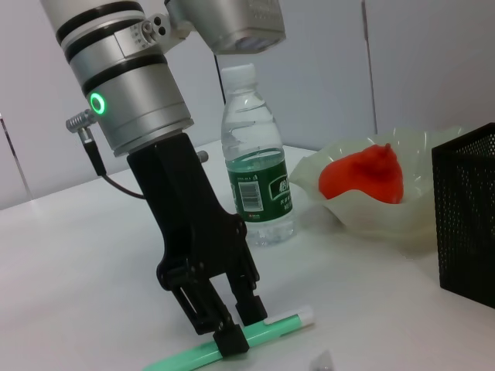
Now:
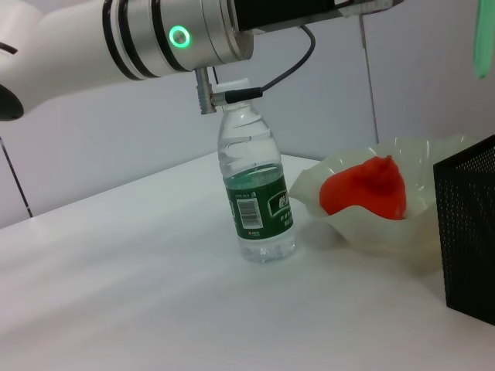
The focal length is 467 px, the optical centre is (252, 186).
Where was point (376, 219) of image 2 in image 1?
[374, 203]
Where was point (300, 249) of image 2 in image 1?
[299, 233]
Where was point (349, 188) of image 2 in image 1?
[349, 174]
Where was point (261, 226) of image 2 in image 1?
[261, 208]
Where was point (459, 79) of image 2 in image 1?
[458, 72]
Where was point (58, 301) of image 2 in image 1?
[60, 278]
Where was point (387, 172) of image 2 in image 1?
[386, 160]
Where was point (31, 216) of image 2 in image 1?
[31, 198]
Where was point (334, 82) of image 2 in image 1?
[335, 72]
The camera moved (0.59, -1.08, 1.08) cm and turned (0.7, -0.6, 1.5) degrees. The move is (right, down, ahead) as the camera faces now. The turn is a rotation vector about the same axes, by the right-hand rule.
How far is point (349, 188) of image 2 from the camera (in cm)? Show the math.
Same point in image 1: (349, 174)
Lens distortion: small
With the camera's turn undone = (349, 174) rotated by (-0.7, 0.6, -1.5) degrees = (354, 177)
Parallax in y = 177 − 188 = -11 px
Pixels from centre = 177 − 186 = -9 px
Depth = (focal length × move down − pixels from centre × move ahead) ÷ parallax = (467 × (-1.08) − (-9) × 1.08) ÷ (-11) = (-504.36 − (-9.72)) ÷ (-11) = -494.64 ÷ (-11) = 45.0 cm
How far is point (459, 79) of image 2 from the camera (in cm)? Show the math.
Same point in image 1: (458, 72)
Lens distortion: small
With the camera's turn undone = (458, 72) rotated by (-0.7, 0.6, -1.5) degrees = (460, 72)
Parallax in y = 72 − 79 = -7 px, too small to triangulate
Depth by eye ≈ 50.1 cm
